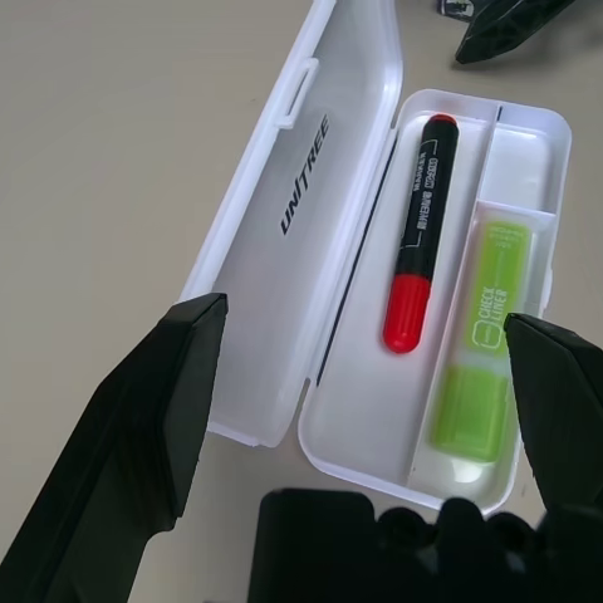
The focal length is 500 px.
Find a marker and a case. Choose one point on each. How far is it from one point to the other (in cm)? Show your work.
Marker: pixel (410, 294), depth ~ 21.9 cm
Case: pixel (300, 245), depth ~ 20.0 cm
Gap in the image plane ~ 5.1 cm
Depth gap = 21.9 - 20.0 = 1.9 cm
Total distance = sqrt(gap in the image plane**2 + depth gap**2) = sqrt(5.1**2 + 1.9**2) = 5.4 cm
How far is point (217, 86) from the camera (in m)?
0.299
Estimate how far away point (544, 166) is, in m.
0.250
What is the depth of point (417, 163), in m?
0.250
